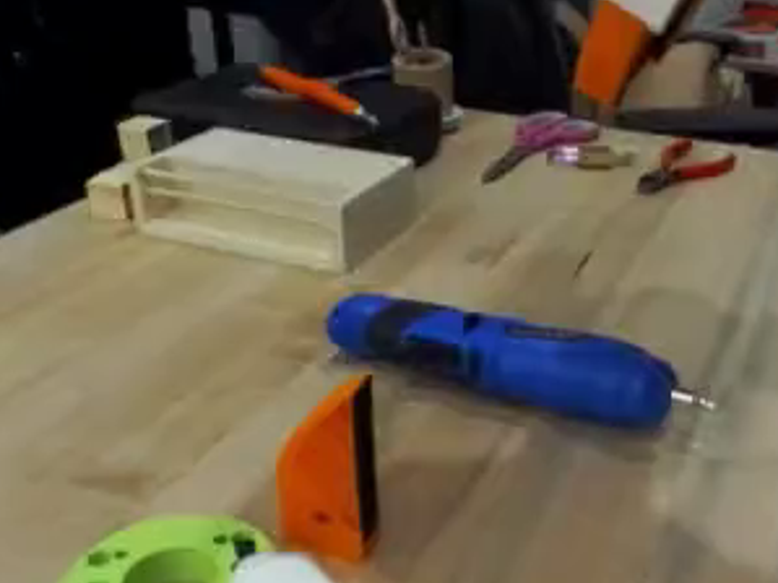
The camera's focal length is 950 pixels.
the pale wooden box at (264, 196) estimated length - 21.2 cm
distance camera to the blue screwdriver at (506, 363) - 51.0 cm
est. distance the blue screwdriver at (506, 363) to the pale wooden box at (264, 196) - 27.6 cm
